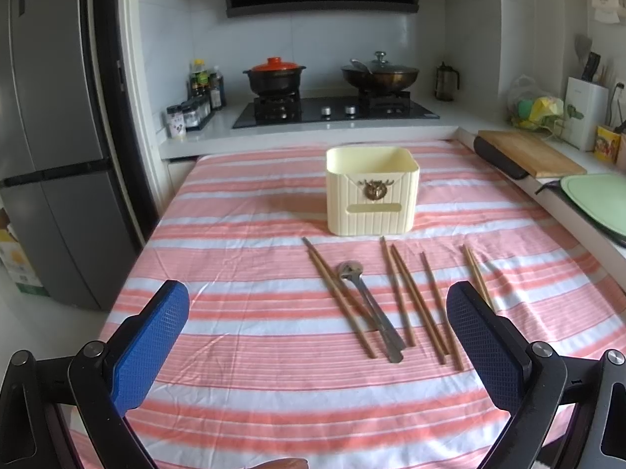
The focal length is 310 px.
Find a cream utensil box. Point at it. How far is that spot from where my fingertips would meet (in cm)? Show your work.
Where the fingertips would meet: pixel (316, 276), depth ≈ 13.1 cm
Cream utensil box: pixel (373, 184), depth ≈ 49.9 cm
Ahead = object depth − fingertip depth = 49.9 − 13.1 = 36.8 cm
Right of the fingertips ≈ 9.3 cm
Down from the fingertips ≈ -5.4 cm
Distance = √(ahead² + right² + down²) = √(36.8² + 9.3² + (-5.4)²) = 38.3 cm
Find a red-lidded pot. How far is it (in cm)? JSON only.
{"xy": [276, 77], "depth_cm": 107.6}
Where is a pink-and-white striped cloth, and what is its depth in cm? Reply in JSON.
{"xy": [268, 374], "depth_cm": 31.2}
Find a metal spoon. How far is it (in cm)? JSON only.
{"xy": [350, 269], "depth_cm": 46.9}
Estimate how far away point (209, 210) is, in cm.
64.4
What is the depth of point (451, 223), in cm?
56.3
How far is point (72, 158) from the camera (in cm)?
84.1
